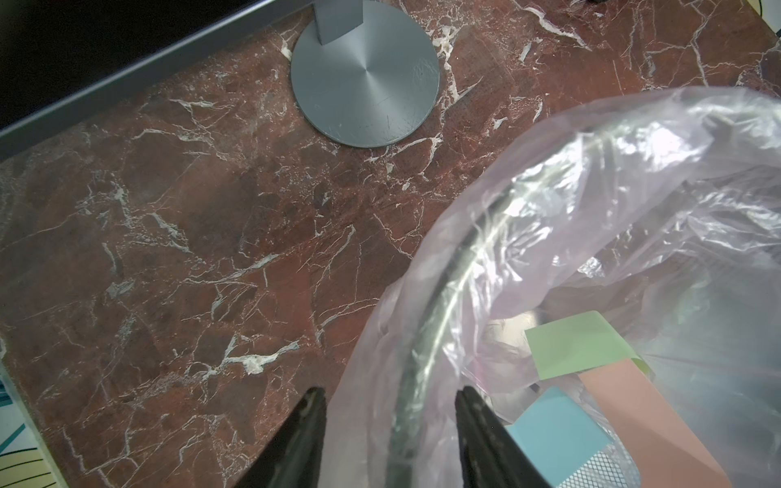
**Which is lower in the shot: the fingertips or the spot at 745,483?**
In the shot, the spot at 745,483 appears lower than the fingertips.

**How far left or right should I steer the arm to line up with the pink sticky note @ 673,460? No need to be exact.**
My estimate is 17 cm right.

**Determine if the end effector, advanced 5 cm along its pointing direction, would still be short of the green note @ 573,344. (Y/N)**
Y

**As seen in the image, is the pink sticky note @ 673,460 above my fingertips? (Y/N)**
N.

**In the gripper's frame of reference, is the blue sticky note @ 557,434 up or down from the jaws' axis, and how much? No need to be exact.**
Shift 15 cm down.

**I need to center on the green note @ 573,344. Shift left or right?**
Right, I think.

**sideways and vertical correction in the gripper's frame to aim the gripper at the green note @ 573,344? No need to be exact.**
The gripper should go 14 cm right and 7 cm down.

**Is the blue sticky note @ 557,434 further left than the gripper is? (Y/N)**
N

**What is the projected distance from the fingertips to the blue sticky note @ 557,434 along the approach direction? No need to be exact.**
8 cm more.

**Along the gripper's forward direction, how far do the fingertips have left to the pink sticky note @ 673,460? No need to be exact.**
I'd say 3 cm.

